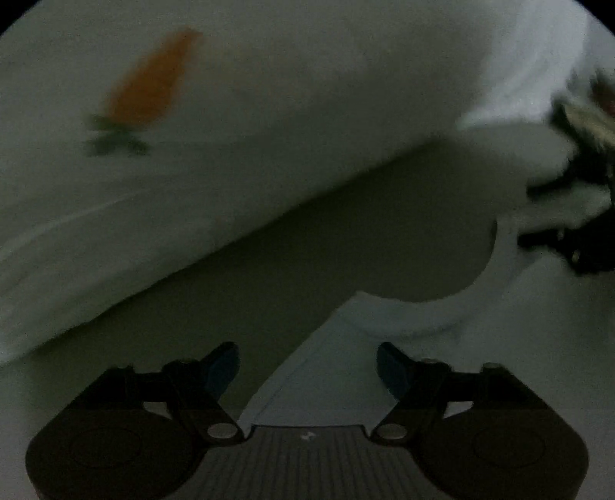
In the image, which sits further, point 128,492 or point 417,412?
point 417,412

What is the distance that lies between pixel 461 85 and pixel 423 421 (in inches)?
13.19

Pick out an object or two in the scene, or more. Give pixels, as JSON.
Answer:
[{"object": "round collar", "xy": [430, 312]}, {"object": "white garment", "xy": [268, 134]}]

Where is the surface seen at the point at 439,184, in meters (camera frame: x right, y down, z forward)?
(0.112, -0.081, 0.220)

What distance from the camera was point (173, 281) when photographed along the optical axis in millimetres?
187

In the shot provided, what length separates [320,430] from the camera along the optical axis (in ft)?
0.203

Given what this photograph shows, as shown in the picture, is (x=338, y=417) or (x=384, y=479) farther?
(x=338, y=417)

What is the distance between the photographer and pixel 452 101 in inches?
9.73

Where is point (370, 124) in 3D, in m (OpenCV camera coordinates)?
(0.052, -0.132, 0.216)

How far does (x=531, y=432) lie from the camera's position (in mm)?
48

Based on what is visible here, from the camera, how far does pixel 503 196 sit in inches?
8.05

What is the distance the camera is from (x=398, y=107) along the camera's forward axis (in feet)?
0.711

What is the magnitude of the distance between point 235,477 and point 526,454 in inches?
2.49

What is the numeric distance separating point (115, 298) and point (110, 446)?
0.539 ft

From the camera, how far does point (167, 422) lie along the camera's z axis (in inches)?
2.38

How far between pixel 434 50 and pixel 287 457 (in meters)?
0.298

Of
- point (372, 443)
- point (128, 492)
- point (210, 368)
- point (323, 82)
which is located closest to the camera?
point (128, 492)

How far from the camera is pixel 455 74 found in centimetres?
21.6
